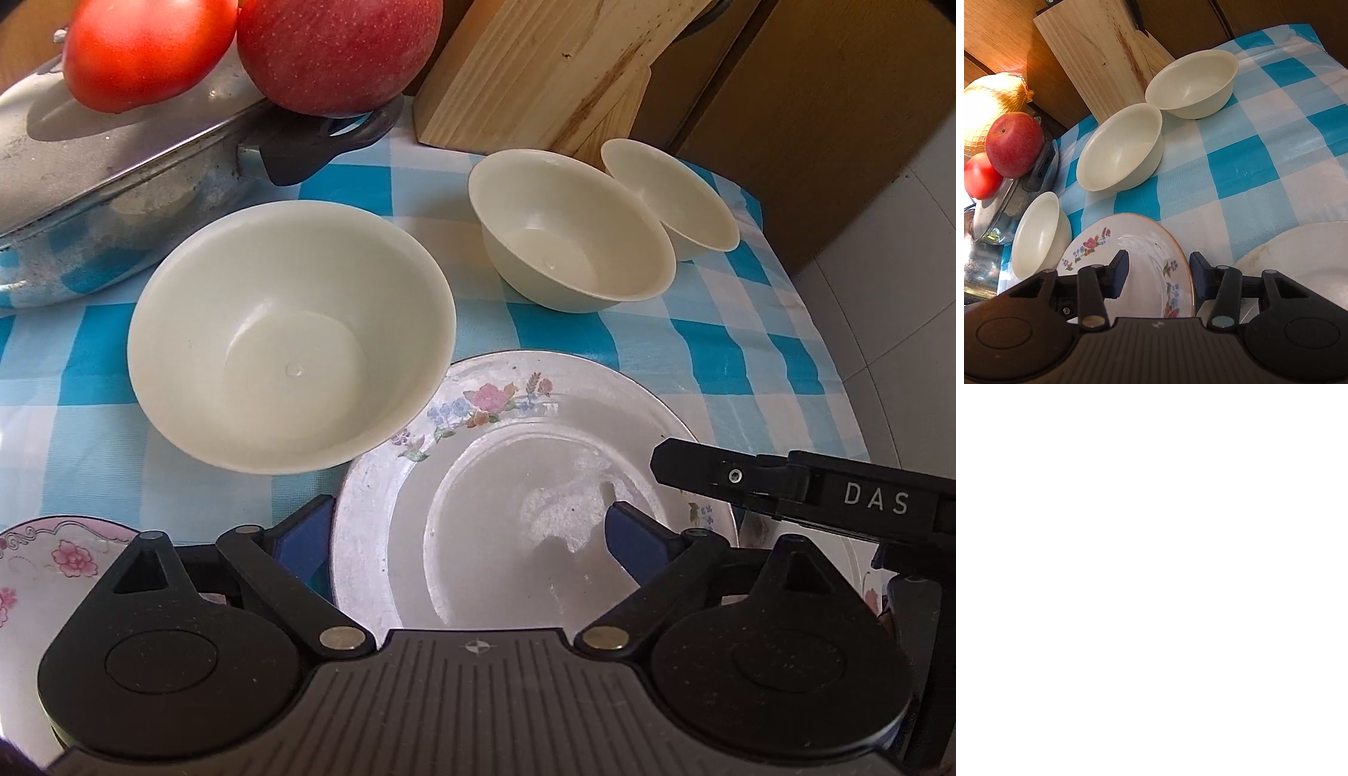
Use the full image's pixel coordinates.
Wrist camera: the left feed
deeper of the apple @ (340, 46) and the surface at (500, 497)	The surface at (500, 497).
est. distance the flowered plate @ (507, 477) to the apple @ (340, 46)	0.17 m.
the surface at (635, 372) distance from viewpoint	0.23 m.
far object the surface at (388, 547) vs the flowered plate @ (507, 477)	The flowered plate @ (507, 477).
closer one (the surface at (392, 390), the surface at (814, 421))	The surface at (392, 390).
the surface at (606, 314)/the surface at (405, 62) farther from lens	The surface at (606, 314).
